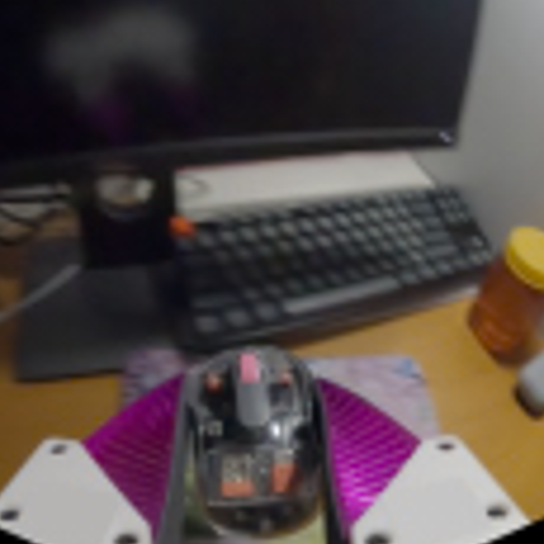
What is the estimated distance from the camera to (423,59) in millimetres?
266

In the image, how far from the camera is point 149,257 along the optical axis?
1.353ft

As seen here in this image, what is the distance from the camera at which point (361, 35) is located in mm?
240

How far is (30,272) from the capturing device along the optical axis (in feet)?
1.280

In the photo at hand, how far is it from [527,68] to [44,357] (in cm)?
56.5

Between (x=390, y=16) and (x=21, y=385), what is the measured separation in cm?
41.8

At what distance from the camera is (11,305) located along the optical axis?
1.213 ft

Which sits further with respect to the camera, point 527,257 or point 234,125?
point 527,257

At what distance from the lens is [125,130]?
22.6 cm

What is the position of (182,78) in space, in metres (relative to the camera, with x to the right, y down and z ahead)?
(-0.053, -0.112, 0.219)

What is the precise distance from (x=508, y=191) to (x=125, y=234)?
42.6 cm

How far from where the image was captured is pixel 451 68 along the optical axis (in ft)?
0.916

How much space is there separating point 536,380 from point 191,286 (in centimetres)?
34.0

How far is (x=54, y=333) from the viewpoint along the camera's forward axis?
0.343m

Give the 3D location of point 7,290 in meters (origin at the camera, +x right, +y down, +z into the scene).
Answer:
(-0.284, 0.028, 0.381)

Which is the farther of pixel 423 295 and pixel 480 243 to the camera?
pixel 480 243

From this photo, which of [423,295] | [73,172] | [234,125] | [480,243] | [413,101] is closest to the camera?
[73,172]

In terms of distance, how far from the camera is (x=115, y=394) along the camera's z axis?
1.060 ft

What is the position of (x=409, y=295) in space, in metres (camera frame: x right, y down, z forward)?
(0.136, 0.025, 0.396)

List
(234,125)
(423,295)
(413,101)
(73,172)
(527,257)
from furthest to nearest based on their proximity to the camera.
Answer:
(423,295), (527,257), (413,101), (234,125), (73,172)

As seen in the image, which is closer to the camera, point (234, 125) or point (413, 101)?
point (234, 125)

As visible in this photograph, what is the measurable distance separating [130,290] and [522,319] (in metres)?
0.392

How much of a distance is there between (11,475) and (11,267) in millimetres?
249
